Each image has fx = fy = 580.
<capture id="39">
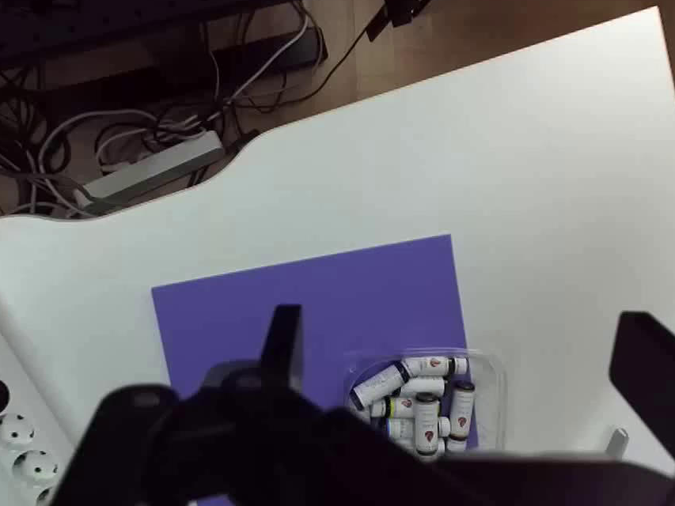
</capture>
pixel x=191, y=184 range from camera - 135.2 cm
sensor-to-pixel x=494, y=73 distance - 63.2 cm
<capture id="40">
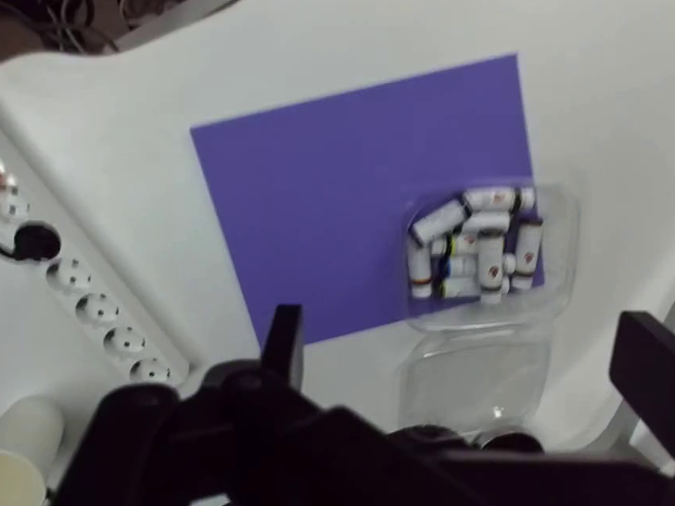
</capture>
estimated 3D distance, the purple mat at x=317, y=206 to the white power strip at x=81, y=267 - 23.3 cm
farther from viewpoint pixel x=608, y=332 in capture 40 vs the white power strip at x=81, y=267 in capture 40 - Pixel x=608, y=332 in capture 40
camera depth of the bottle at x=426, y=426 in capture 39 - 62.1 cm
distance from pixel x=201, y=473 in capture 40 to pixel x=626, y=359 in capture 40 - 11.0 cm
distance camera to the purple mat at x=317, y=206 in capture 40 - 58.8 cm
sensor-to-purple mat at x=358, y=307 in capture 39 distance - 63.2 cm
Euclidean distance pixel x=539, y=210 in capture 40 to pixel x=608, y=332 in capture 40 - 18.9 cm
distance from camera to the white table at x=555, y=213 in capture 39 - 66.3 cm
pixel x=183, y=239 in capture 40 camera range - 58.5 cm
